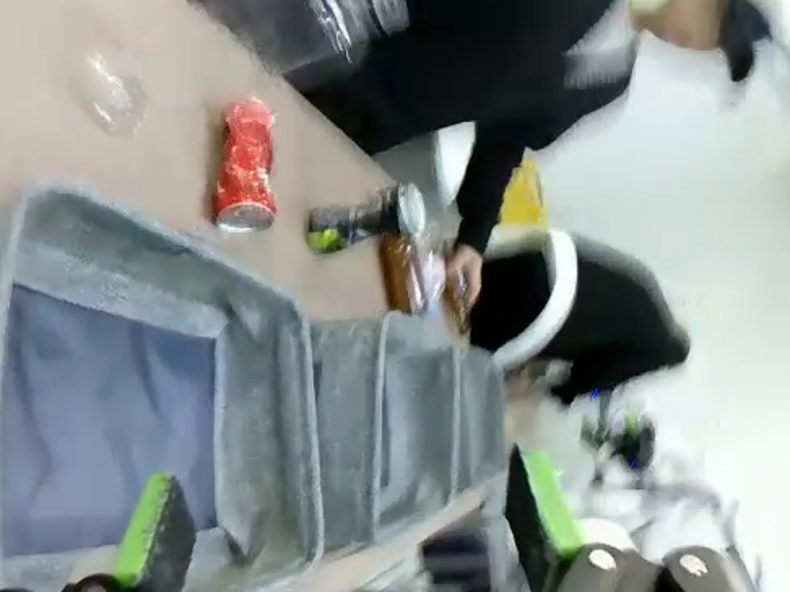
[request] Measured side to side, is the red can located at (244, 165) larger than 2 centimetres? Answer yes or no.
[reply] Yes.
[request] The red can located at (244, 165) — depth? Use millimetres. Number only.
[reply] 505
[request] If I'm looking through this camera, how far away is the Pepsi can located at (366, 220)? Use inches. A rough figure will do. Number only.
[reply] 25
